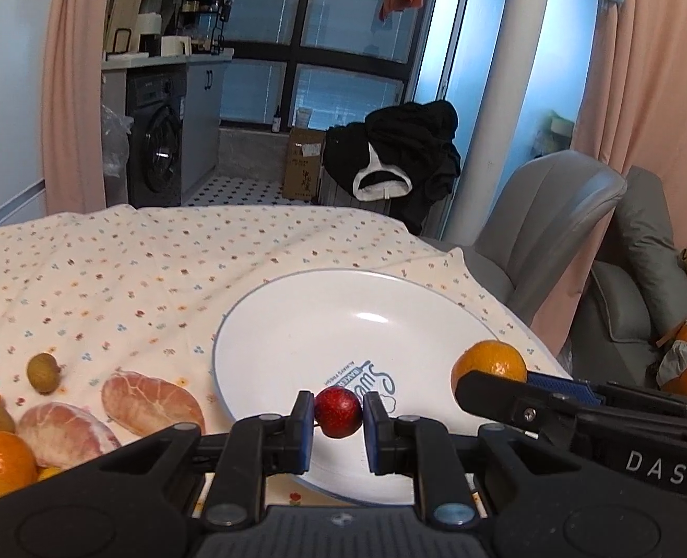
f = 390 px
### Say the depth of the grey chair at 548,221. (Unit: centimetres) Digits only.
98.4

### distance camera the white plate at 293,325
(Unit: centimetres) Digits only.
28.9

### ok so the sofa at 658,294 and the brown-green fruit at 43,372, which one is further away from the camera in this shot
sofa

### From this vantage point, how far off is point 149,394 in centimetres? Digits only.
20.4

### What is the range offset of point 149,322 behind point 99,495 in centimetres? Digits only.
22.9

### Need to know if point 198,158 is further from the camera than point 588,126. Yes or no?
Yes.

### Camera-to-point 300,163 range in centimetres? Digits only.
238.1

